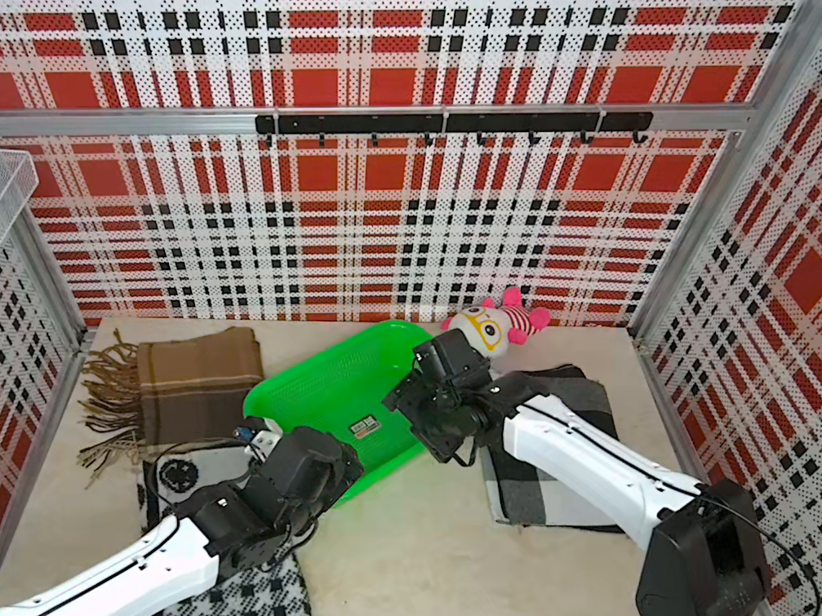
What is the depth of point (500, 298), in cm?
124.5
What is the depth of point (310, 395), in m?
1.051
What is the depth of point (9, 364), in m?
1.050
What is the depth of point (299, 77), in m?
0.884
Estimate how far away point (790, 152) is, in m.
0.875
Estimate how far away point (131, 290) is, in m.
1.220
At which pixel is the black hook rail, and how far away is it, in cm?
(373, 124), 89.8 cm
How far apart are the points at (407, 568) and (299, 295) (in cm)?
60.1
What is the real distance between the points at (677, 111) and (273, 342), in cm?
79.6
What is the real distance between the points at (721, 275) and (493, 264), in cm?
38.7
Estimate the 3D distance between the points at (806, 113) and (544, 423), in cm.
67.9
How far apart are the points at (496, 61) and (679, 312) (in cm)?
61.7
